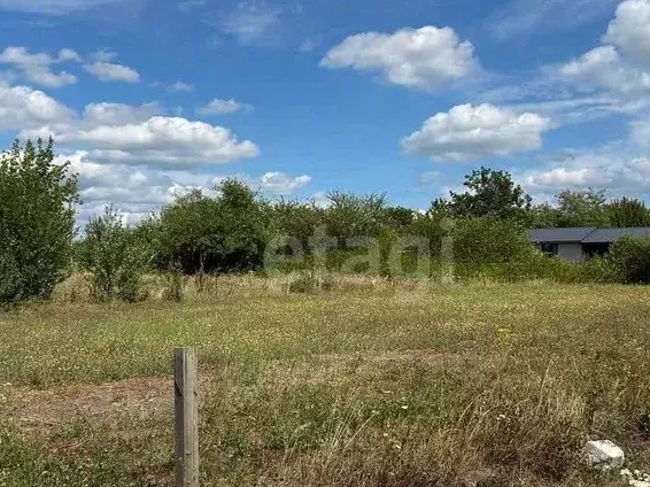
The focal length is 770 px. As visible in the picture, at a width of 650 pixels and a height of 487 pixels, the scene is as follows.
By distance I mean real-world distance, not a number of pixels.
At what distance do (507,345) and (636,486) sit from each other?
237 inches

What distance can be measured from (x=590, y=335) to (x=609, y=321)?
10.00ft

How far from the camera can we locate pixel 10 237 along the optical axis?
20955 mm

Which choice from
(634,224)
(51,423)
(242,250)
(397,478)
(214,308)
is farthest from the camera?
(634,224)

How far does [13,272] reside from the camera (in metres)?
20.6

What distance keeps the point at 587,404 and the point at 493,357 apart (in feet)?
9.88

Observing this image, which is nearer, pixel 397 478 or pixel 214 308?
pixel 397 478

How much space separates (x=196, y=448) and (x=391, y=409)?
8.24 ft

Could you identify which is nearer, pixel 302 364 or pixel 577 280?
pixel 302 364

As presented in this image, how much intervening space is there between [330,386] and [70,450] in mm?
2810

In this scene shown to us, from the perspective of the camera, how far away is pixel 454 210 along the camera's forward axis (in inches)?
2542

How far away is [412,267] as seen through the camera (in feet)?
117

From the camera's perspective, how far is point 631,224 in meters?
74.4

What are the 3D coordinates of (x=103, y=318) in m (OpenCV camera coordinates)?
(-4.92, 1.69, 17.41)

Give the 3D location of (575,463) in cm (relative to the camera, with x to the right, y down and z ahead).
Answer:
(190, 167, 571)

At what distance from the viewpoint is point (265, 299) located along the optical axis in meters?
24.0

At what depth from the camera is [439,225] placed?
40321 mm

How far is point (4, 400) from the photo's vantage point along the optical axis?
787 cm

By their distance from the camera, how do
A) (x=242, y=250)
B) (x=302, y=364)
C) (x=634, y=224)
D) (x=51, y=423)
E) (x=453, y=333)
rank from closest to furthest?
(x=51, y=423) → (x=302, y=364) → (x=453, y=333) → (x=242, y=250) → (x=634, y=224)

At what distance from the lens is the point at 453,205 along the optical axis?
2785 inches

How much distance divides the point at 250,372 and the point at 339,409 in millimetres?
2601

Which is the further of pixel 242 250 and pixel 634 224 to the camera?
pixel 634 224

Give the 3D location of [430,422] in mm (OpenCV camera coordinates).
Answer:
(847, 1438, 6121)
